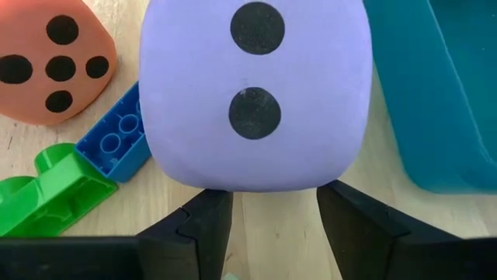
Q1. What's the move from fingertips to the teal plastic tray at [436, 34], per gripper axis in cm? A rough figure will do. Number only. Use signs: + is right and down and forward.
A1. +8, -6, +3

Q2. What's the move from fingertips to the rounded purple foam die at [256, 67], per gripper axis in cm? A rough figure will do. Number only. Positive means right and down and forward.
A2. -1, -5, -2

Q3. Tell me whether the blue brick sits left of the fingers.
A3. Yes.

